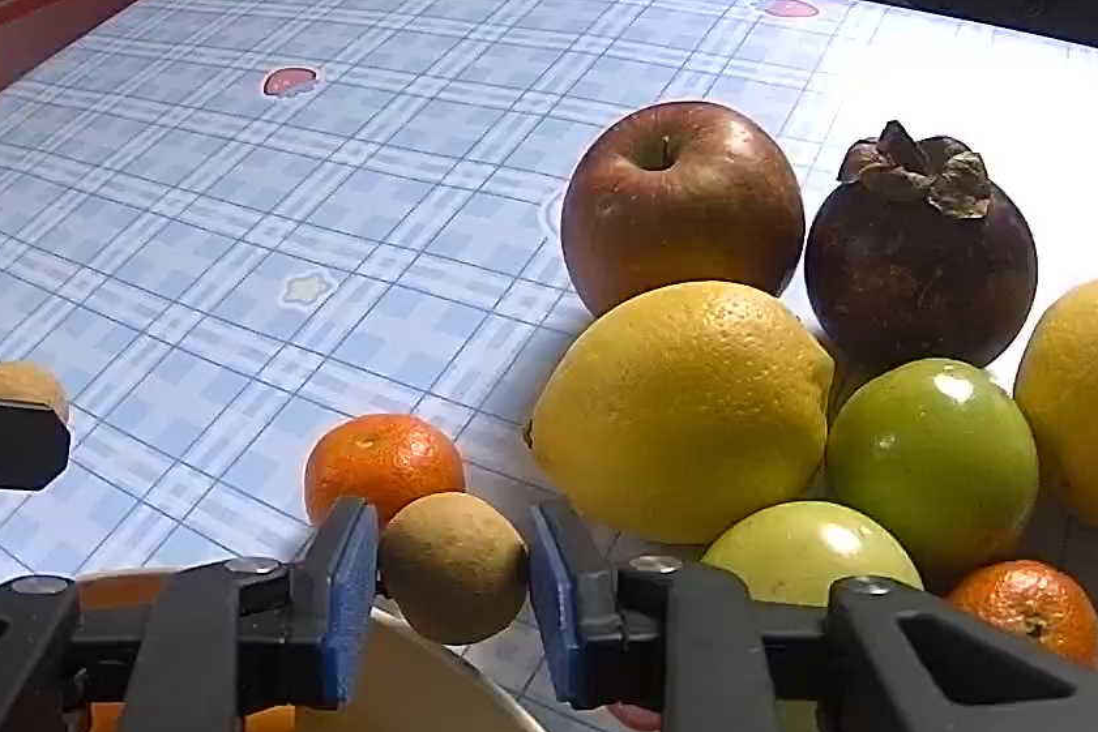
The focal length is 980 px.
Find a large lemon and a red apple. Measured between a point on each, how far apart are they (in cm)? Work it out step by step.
Large lemon: pixel (682, 411), depth ≈ 18.3 cm
Red apple: pixel (682, 206), depth ≈ 22.3 cm
Gap in the image plane ≈ 4.4 cm
Depth gap = 22.3 - 18.3 = 4.0 cm
Distance = sqrt(gap in the image plane^2 + depth gap^2) = sqrt(4.4^2 + 4.0^2) = 5.9 cm
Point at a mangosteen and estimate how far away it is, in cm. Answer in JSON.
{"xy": [923, 245], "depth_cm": 20.5}
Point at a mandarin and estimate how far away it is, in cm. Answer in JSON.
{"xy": [384, 463], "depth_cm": 21.2}
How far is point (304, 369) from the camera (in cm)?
28.1
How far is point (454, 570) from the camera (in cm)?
13.1
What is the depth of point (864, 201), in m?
0.218
